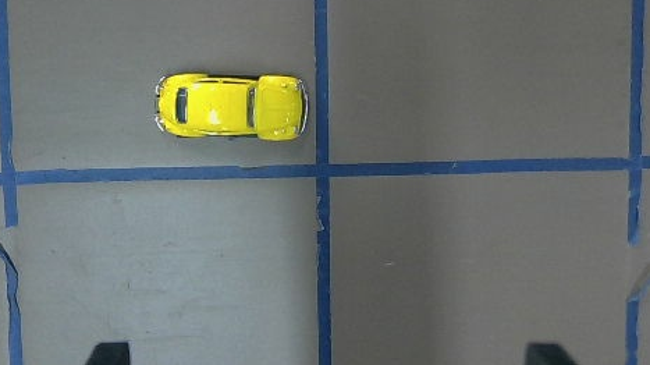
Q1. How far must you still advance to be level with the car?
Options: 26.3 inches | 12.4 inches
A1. 12.4 inches

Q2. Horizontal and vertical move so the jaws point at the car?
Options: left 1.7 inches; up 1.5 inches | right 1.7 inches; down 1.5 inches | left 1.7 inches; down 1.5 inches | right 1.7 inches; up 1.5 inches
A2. left 1.7 inches; up 1.5 inches

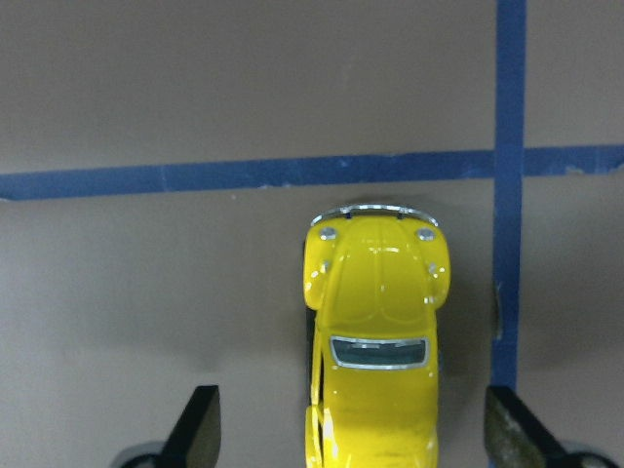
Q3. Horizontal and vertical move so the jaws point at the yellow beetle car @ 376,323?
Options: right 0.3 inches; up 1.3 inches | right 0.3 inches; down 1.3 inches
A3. right 0.3 inches; up 1.3 inches

